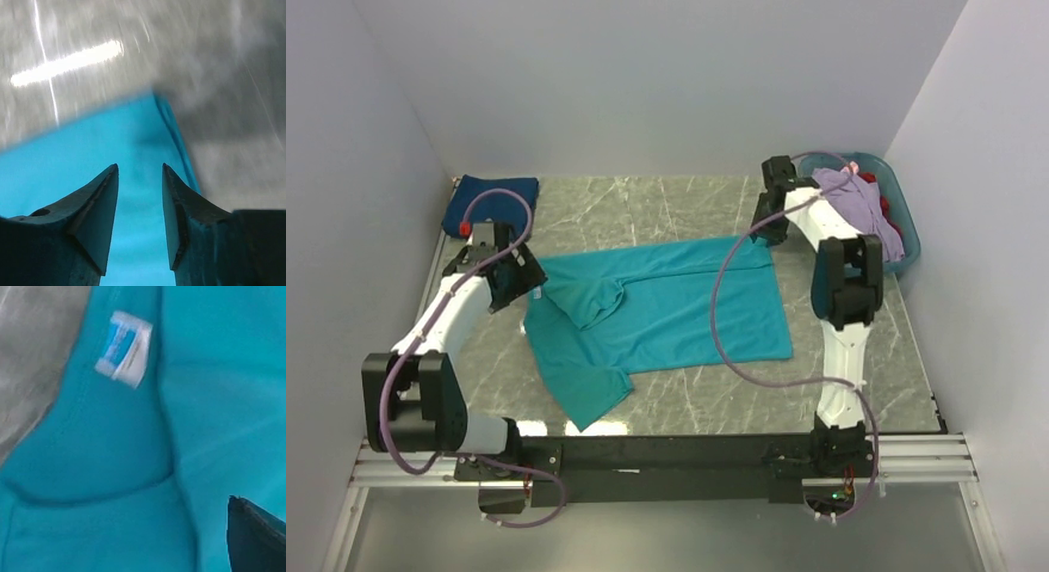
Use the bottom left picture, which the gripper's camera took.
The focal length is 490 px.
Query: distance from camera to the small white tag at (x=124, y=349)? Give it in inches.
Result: 8.8 inches.
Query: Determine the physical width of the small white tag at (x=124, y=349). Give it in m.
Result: 0.021 metres.
